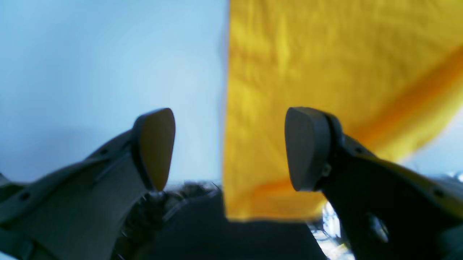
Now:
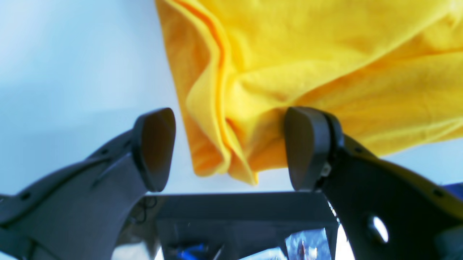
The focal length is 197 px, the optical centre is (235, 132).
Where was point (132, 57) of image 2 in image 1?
[182, 87]
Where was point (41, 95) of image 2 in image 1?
[113, 107]
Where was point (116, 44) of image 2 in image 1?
[174, 80]
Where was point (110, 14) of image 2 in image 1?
[174, 63]
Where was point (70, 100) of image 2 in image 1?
[134, 111]
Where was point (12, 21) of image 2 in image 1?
[108, 61]
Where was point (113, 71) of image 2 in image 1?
[168, 95]
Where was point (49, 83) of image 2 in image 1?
[122, 100]
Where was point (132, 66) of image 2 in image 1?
[181, 93]
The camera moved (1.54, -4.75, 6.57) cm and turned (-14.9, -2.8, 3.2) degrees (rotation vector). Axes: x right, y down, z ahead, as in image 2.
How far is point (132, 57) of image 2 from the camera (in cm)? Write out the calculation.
Match in image 1: (182, 87)
Lens distortion: small
Corrected for the turn = (182, 87) rotated by (14.9, 2.8, -3.2) degrees = (183, 33)
Shift in x = 183 - 132 = 51 px
Pixels from centre = 183 - 235 = -52 px
Depth = (focal length × move right - pixels from centre × move ahead) / shift = (197 × 1.54 - (-52) × 6.57) / 51 = (303.38 - (-341.64)) / 51 = 645.02 / 51 = 12.6 cm
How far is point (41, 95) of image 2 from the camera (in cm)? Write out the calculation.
Match in image 1: (113, 107)
Lens distortion: small
Corrected for the turn = (113, 107) rotated by (14.9, 2.8, -3.2) degrees = (116, 61)
Shift in x = 116 - 41 = 75 px
Pixels from centre = 116 - 235 = -119 px
Depth = (focal length × move right - pixels from centre × move ahead) / shift = (197 × 1.54 - (-119) × 6.57) / 75 = (303.38 - (-781.83)) / 75 = 1085.21 / 75 = 14.5 cm
